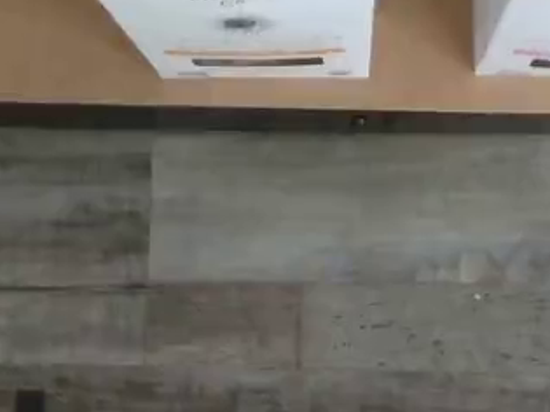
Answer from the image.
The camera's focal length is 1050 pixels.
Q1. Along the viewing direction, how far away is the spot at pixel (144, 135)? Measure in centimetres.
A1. 67.6 cm

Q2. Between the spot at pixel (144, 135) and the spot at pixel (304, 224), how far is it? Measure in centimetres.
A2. 11.9 cm

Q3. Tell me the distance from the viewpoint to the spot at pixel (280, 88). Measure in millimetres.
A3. 597 mm

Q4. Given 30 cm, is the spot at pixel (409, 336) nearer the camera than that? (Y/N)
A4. N

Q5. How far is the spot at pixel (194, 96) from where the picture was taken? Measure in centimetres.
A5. 60.3 cm

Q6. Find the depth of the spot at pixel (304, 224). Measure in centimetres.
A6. 66.0 cm

